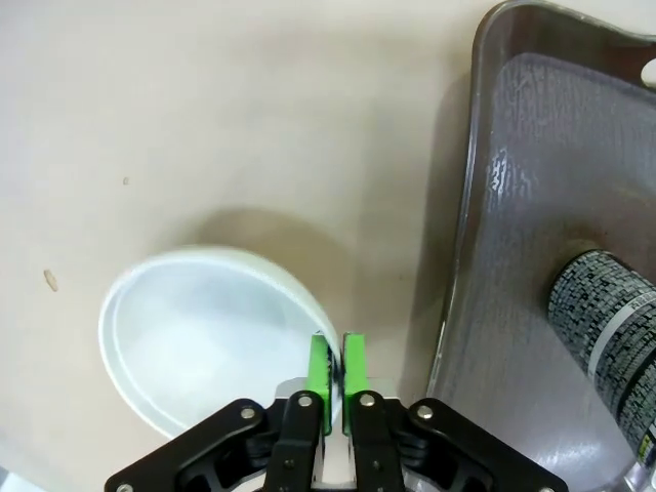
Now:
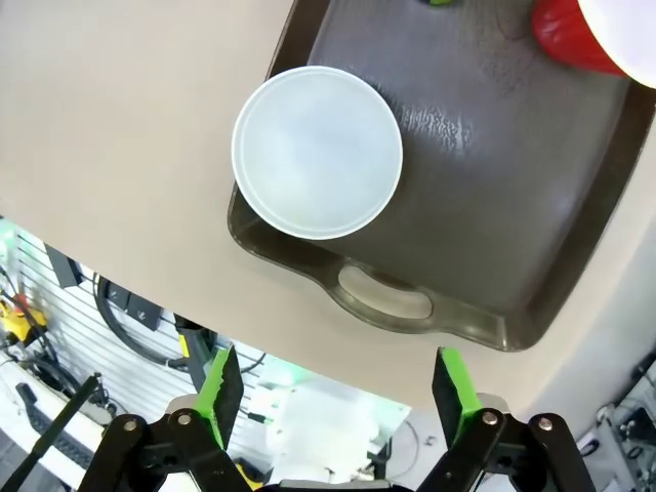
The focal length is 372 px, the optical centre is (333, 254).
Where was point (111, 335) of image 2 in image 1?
out of view
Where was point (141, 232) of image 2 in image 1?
out of view
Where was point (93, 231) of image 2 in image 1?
out of view
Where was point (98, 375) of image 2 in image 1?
out of view
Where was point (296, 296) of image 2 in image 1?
out of view
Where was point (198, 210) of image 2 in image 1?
out of view
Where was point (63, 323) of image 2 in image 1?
out of view
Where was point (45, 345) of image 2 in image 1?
out of view
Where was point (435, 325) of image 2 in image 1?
out of view
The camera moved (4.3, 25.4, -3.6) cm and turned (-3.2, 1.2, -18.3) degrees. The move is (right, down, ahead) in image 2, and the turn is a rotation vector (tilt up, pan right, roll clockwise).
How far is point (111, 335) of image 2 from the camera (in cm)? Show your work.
Match in image 1: out of view, so can't triangulate
Depth ~ 61.2 cm
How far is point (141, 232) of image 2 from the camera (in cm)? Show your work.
Match in image 1: out of view, so can't triangulate
Depth ~ 34.0 cm
